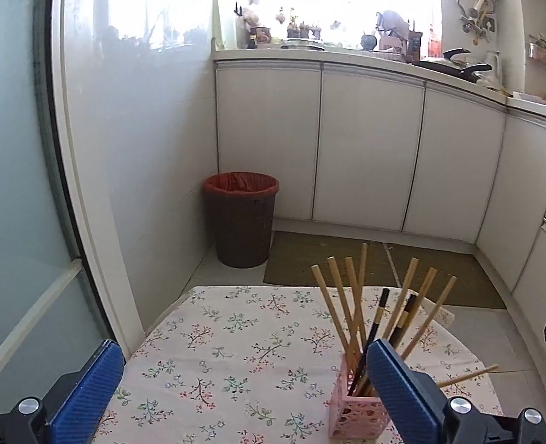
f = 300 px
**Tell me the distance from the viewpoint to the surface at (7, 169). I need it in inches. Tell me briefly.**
The surface at (7, 169) appears at a camera distance of 8.0 inches.

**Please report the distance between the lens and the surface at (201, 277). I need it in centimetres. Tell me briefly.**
The z-distance from the camera to the surface at (201, 277) is 104.9 centimetres.

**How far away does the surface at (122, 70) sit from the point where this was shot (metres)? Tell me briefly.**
The surface at (122, 70) sits 0.514 metres from the camera.

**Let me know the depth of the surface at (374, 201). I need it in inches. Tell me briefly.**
The distance from the camera to the surface at (374, 201) is 47.5 inches.

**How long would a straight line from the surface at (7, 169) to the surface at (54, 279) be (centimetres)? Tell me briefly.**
As the crow flies, the surface at (7, 169) to the surface at (54, 279) is 14.7 centimetres.

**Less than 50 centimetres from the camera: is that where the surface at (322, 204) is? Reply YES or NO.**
NO.

